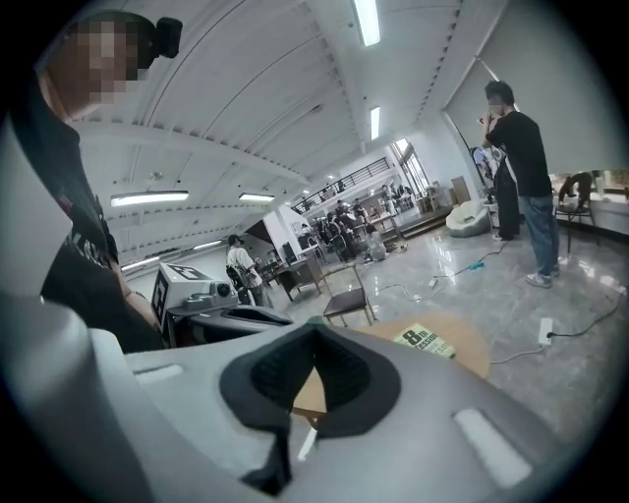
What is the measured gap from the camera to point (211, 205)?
3020 mm

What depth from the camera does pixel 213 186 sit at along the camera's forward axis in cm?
240.9

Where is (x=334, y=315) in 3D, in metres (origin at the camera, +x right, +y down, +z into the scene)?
(0.164, 0.564, 1.206)

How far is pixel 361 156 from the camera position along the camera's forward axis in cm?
361.2

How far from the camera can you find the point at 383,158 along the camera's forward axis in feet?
13.930

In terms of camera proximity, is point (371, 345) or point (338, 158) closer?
point (371, 345)

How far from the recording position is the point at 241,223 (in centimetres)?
488.3

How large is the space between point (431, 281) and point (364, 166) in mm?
4272

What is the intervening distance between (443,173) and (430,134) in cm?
112.2

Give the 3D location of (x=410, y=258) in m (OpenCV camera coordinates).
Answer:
(1.705, 0.154, 2.404)

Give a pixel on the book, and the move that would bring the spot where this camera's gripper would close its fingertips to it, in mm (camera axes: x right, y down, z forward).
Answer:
(425, 341), offset (459, 324, 366)

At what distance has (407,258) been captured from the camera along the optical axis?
2484 millimetres

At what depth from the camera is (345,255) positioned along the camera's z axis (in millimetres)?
3828

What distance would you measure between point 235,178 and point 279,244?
2.725m

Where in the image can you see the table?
[467, 347]

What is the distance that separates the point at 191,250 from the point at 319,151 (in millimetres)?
5024

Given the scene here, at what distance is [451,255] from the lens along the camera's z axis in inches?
68.37

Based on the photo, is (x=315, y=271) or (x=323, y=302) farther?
(x=315, y=271)
